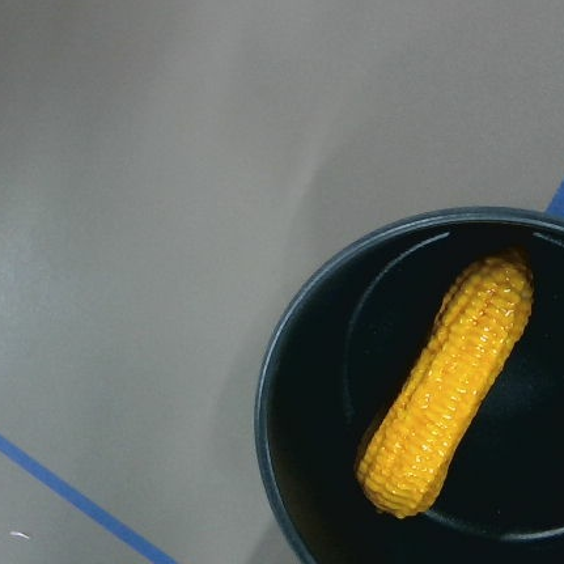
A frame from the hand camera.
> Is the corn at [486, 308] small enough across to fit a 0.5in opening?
No
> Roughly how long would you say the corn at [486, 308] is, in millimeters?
Around 130mm
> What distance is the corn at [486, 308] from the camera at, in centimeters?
Around 24.9cm
